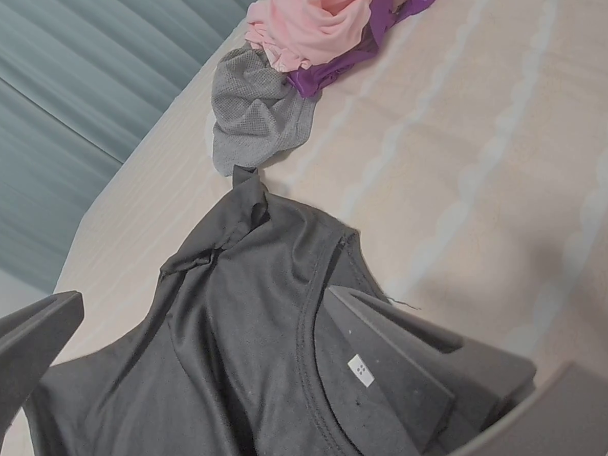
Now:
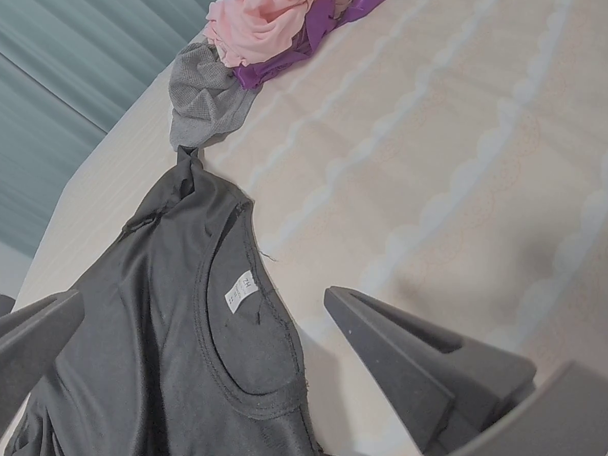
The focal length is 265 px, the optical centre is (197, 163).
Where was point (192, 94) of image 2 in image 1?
[242, 107]
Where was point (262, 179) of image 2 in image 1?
[363, 202]
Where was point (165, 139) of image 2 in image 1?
[202, 163]
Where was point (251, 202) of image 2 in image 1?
[355, 233]
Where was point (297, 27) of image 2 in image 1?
[365, 19]
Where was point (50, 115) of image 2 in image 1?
[63, 147]
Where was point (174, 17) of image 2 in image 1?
[187, 40]
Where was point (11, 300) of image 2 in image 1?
hidden
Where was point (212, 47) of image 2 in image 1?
[259, 51]
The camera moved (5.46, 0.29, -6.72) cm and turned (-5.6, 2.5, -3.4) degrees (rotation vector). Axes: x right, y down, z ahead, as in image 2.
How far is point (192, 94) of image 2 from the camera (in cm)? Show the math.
In image 1: (242, 107)
Lens distortion: small
With the camera's turn undone = (242, 107) rotated by (5.6, -2.5, 3.4) degrees = (235, 82)
Disparity in x = 235 − 192 = 43 px
Pixels from centre = 235 − 197 = 38 px
Depth = (focal length × move right − pixels from centre × move ahead) ÷ disparity = (265 × 5.46 − 38 × (-6.72)) ÷ 43 = (1446.9 − (-255.36)) ÷ 43 = 1702.26 ÷ 43 = 39.6 cm
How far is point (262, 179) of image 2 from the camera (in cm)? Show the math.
In image 1: (363, 202)
Lens distortion: too large to triangulate
Depth ≈ 25.8 cm
